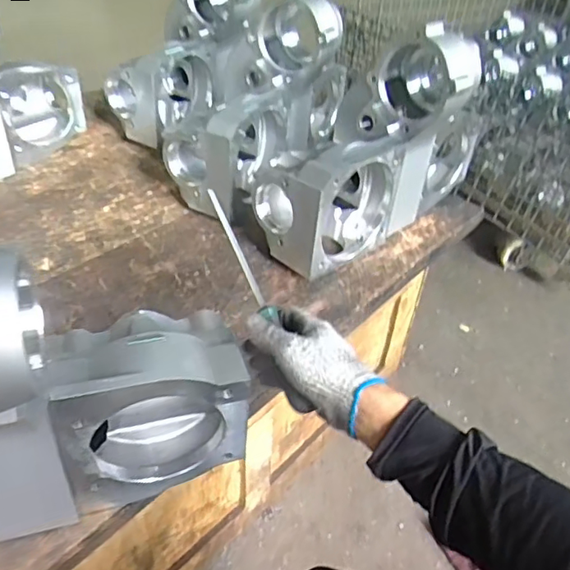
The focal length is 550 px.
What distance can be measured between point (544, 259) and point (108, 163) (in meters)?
1.347

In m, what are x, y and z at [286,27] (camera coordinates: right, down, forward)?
(0.002, -0.476, 1.022)

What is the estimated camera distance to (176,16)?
1140 millimetres

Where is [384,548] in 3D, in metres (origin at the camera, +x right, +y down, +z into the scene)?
(0.193, 0.509, 1.070)

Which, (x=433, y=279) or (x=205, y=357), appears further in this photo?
(x=433, y=279)

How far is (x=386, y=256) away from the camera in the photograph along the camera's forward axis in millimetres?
923

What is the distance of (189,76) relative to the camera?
3.922 feet

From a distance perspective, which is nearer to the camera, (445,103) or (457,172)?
(445,103)

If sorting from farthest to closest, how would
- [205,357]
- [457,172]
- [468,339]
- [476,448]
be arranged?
[468,339]
[457,172]
[205,357]
[476,448]

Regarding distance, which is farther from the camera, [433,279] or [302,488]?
[433,279]

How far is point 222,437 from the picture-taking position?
0.541 metres

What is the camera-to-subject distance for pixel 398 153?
2.763 ft

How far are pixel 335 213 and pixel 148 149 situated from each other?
459mm

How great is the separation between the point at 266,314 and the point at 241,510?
25.57 inches

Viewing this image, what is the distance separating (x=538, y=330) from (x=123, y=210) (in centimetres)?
130.0

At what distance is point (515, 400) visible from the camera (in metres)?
1.344

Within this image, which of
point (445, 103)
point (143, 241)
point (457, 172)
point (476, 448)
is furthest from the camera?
point (457, 172)

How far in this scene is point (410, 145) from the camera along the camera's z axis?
83.6cm

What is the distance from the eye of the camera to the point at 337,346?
477 mm

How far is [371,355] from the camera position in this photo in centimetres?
125.6

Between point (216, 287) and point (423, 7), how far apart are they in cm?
212.5

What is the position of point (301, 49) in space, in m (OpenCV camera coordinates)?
(0.030, -0.424, 0.998)

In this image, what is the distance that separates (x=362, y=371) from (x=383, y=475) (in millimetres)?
84
